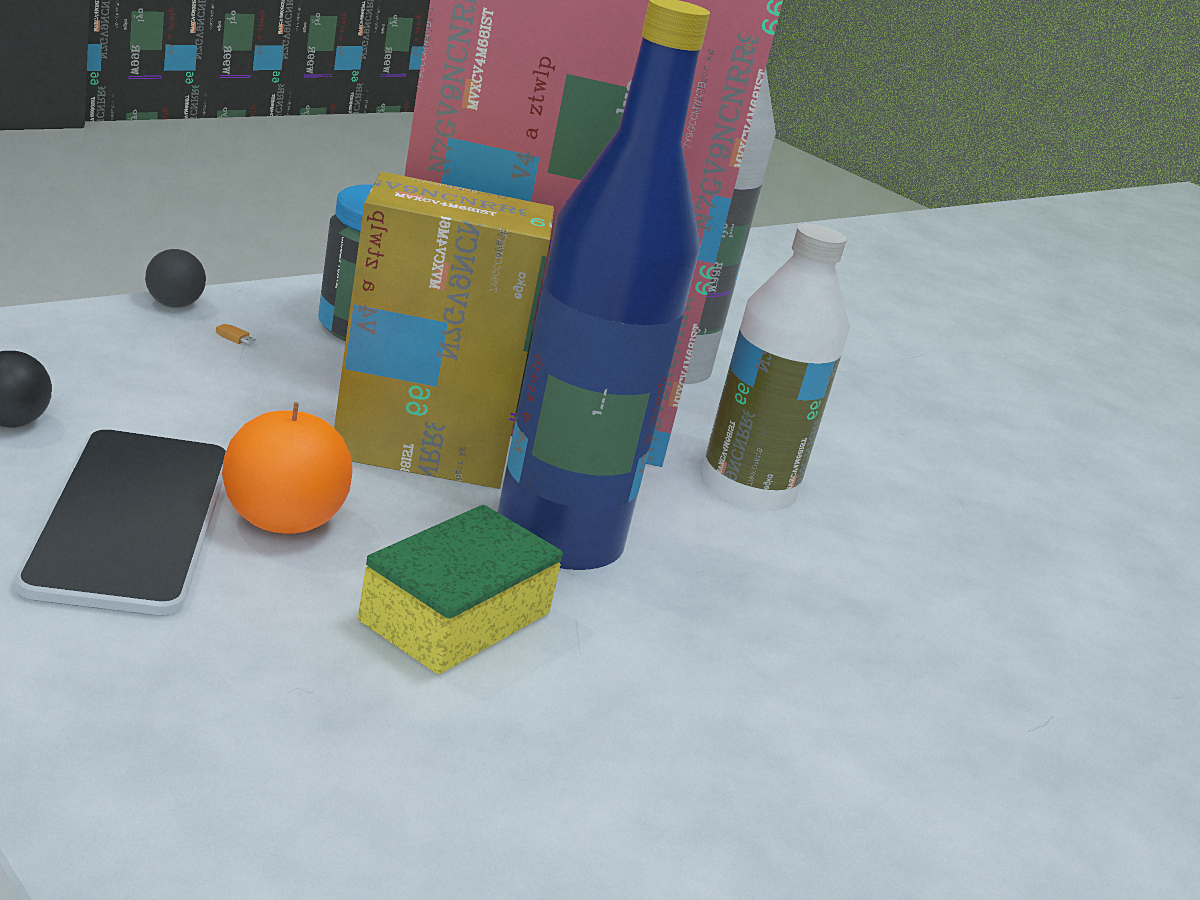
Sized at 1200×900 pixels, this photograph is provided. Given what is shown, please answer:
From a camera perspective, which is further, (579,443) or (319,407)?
(319,407)

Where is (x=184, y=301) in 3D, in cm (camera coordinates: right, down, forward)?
(-28.1, -10.1, 96.7)

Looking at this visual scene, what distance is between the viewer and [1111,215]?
175.0 cm

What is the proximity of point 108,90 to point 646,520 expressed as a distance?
298.2 centimetres

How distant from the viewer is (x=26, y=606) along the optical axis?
666mm

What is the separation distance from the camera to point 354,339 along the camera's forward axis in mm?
808

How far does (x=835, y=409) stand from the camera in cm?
105.9

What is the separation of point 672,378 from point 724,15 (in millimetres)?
222

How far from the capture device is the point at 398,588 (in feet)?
2.24

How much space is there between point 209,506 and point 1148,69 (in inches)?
140.32

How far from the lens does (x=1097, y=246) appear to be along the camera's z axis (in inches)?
63.43

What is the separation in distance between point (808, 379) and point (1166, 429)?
0.45m

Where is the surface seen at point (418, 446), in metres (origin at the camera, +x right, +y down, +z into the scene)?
(-0.107, -0.002, 0.840)

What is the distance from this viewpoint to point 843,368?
1.13 metres

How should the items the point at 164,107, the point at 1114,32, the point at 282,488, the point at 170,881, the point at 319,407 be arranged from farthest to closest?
the point at 1114,32 > the point at 164,107 > the point at 319,407 > the point at 282,488 > the point at 170,881

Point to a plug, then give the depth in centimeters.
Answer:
(234, 334), 95.0 centimeters

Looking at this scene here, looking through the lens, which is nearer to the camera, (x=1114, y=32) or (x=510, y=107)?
(x=510, y=107)

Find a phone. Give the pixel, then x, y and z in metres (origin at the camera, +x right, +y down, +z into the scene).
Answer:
(126, 525), at (-0.241, 0.038, 0.726)

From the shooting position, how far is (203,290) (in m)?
0.98
